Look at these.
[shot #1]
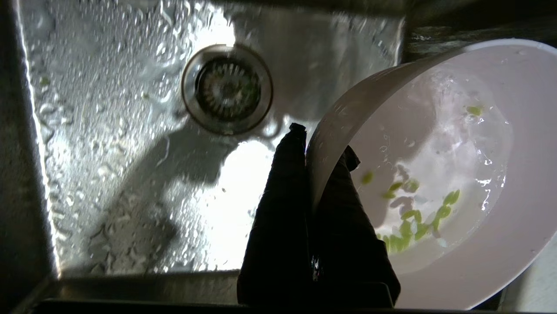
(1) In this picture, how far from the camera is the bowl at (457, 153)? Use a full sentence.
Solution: The bowl at (457, 153) lies at roughly 17.1 cm from the camera.
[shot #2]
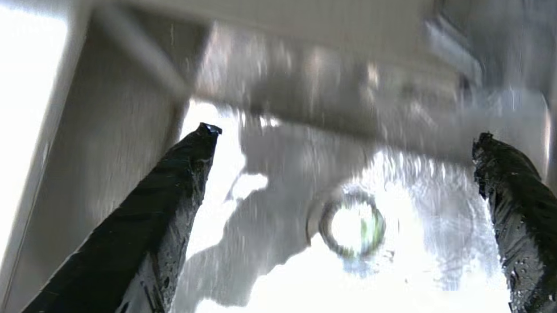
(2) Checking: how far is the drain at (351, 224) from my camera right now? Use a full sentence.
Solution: In camera coordinates, the drain at (351, 224) has a depth of 47.0 cm.
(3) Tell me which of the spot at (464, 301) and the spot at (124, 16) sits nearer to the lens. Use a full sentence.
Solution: Looking at the spot at (464, 301) and the spot at (124, 16), what sits nearer the lens is the spot at (124, 16).
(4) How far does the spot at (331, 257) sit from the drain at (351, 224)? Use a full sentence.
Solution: The distance of the drain at (351, 224) from the spot at (331, 257) is about 4.9 cm.
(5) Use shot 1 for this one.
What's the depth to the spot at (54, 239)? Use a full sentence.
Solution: Measured from the camera, the spot at (54, 239) is 39.2 cm away.
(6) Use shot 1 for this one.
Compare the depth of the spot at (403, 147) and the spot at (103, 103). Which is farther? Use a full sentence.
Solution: Depth comparison of the spot at (403, 147) and the spot at (103, 103): the farther is the spot at (103, 103).
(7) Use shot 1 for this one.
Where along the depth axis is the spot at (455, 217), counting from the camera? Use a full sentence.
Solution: Measured from the camera, the spot at (455, 217) is 18.1 cm away.
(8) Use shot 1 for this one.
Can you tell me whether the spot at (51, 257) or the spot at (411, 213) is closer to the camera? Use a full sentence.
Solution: The spot at (51, 257) and the spot at (411, 213) differ in depth, and the closer of them is the spot at (411, 213).
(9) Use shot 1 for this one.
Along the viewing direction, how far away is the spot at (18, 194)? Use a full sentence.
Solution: The camera is separated from the spot at (18, 194) by 35.0 cm.
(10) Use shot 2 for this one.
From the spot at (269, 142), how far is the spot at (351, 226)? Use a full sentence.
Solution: The straight-line distance between the spot at (269, 142) and the spot at (351, 226) is 15.0 cm.
